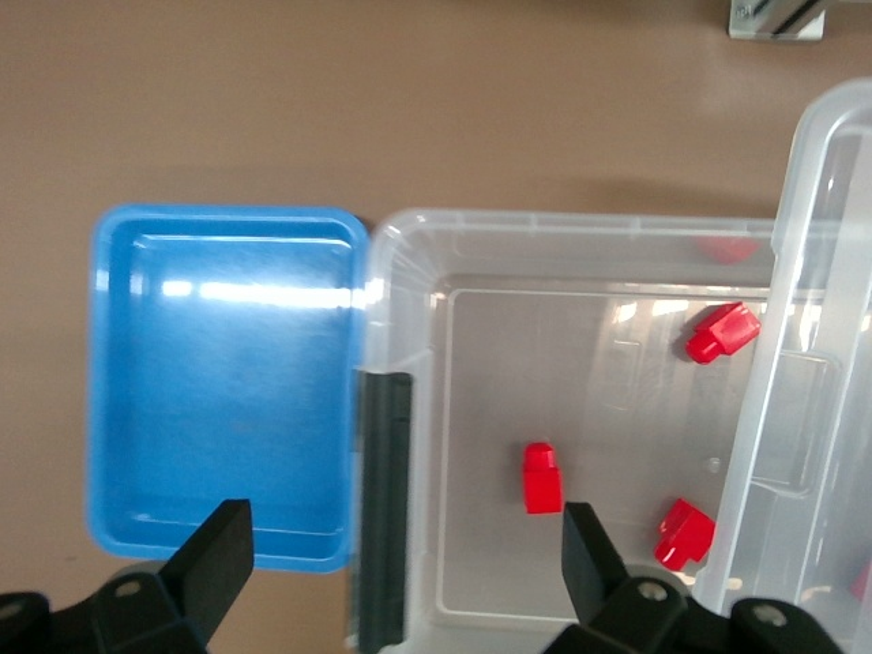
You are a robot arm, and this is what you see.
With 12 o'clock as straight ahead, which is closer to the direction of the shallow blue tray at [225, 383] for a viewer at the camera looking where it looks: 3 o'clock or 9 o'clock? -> 9 o'clock
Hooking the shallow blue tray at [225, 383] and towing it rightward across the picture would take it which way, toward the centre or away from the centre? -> toward the centre
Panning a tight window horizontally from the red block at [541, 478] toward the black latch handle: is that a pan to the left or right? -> left
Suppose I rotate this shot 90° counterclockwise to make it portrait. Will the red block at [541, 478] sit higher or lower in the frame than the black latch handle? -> higher
